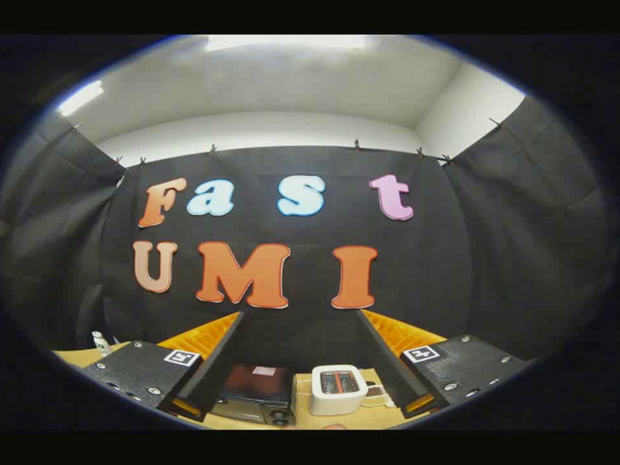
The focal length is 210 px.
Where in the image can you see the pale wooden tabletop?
(333, 420)

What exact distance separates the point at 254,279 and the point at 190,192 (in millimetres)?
491

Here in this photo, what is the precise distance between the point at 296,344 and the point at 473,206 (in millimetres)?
933

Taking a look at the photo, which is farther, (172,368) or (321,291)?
(321,291)

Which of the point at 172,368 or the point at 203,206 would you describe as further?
the point at 203,206

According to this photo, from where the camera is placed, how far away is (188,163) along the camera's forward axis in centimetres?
79.2

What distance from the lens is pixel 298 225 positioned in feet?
2.335

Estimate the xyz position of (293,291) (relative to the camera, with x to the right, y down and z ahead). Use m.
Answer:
(-0.052, 0.218, 0.657)

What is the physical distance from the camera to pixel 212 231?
714 mm

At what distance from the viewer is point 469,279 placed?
66.5 cm

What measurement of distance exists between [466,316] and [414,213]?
0.544 meters

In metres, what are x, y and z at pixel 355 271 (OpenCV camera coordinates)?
(0.151, 0.146, 0.673)

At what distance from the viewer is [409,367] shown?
6.4cm

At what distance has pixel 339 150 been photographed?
801mm

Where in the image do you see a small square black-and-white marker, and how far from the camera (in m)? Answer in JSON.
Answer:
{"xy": [182, 356], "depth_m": 0.063}

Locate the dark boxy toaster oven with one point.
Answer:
[256, 393]

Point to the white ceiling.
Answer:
(281, 83)

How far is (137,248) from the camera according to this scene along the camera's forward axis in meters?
0.687

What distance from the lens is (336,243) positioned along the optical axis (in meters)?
0.697

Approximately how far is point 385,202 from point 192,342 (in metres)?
0.761
